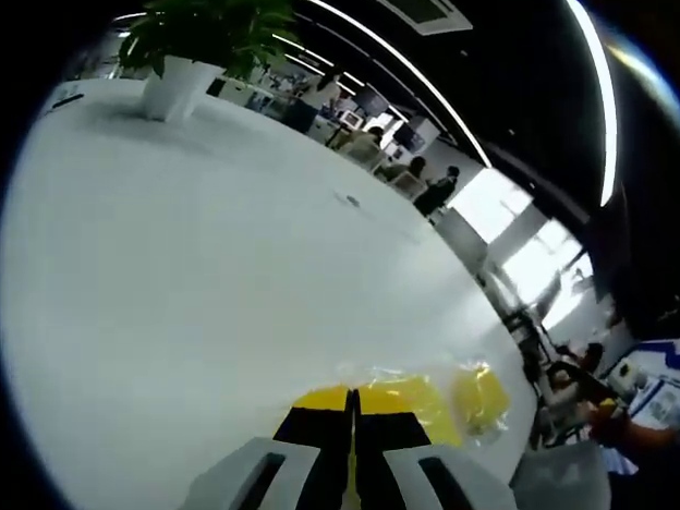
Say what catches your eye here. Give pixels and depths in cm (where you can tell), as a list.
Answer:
- plant (201, 39)
- square block (412, 393)
- round block (481, 393): 18.0 cm

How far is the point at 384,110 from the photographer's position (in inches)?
118.06

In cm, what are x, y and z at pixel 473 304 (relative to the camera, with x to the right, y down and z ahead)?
(37.9, 13.5, 56.5)

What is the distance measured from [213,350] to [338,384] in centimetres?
9.1

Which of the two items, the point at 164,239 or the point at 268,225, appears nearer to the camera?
the point at 164,239

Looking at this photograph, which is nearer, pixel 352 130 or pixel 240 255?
pixel 240 255

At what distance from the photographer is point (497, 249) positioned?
4074mm

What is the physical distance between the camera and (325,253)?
0.897 ft

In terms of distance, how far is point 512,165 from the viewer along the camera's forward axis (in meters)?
3.53

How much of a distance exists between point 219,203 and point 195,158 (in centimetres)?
11.1

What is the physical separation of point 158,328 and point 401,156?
4225 mm

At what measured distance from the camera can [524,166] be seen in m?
3.16

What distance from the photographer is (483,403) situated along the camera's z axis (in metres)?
0.17

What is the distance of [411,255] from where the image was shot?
0.49 m

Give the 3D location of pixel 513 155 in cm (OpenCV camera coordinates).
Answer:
(341.1, -212.6, 332.3)

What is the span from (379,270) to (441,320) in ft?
0.45

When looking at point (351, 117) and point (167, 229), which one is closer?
point (167, 229)

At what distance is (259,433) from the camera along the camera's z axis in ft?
0.30
